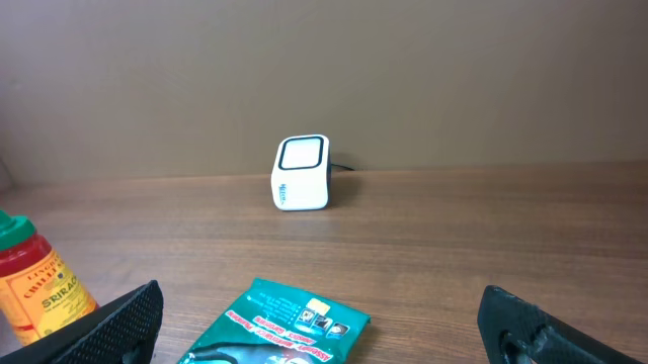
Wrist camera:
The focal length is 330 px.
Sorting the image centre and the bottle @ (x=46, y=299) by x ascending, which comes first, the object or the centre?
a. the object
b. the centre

a. the object

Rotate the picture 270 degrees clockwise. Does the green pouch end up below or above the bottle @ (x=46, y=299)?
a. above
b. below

a. above

